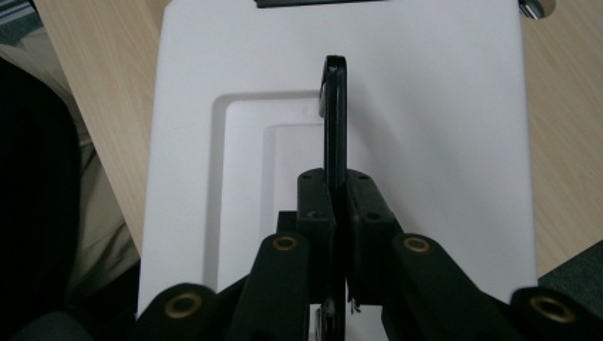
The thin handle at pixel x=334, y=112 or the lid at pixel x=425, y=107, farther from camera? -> The more distant is the lid.
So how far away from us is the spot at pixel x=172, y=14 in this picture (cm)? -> 14.5 cm.
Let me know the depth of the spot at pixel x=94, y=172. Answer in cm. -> It's 41.3 cm away.
